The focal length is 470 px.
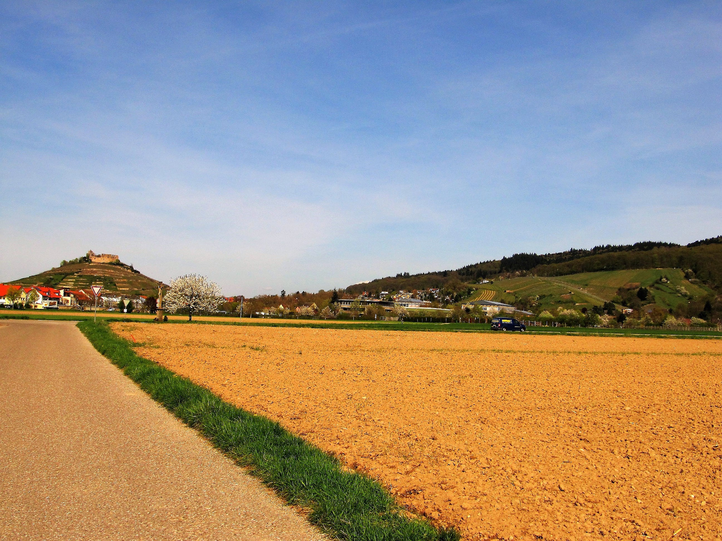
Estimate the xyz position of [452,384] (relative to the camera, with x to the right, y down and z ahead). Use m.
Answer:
(3.12, 3.91, 16.05)

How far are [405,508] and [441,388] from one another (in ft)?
31.7

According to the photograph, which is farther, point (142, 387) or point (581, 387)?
point (581, 387)

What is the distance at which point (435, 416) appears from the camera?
35.0 feet

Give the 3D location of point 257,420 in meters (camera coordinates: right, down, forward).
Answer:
(-1.94, 2.81, 8.81)

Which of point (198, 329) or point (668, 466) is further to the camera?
point (198, 329)

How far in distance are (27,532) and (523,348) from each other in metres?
35.0

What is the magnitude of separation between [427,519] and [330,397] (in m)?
7.37

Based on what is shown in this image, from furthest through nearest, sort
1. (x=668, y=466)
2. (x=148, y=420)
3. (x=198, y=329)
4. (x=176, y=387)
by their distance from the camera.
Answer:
(x=198, y=329) > (x=176, y=387) > (x=148, y=420) > (x=668, y=466)

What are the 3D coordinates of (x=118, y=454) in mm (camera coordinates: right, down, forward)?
(-3628, 2750, 7012)

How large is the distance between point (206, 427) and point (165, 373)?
21.3 ft

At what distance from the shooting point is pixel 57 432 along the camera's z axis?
8102mm

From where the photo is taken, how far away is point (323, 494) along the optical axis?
5465 millimetres

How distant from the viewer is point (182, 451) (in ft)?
24.1

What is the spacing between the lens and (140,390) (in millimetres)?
12445

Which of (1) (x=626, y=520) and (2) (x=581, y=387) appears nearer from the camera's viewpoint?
(1) (x=626, y=520)

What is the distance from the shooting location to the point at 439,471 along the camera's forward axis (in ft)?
22.7

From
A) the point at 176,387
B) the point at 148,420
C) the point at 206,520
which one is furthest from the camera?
the point at 176,387

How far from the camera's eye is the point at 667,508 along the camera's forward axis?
5.95 meters

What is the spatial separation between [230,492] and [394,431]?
414 centimetres

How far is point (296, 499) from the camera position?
553cm

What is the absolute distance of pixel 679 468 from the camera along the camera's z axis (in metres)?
7.66

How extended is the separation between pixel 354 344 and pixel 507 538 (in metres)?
29.2
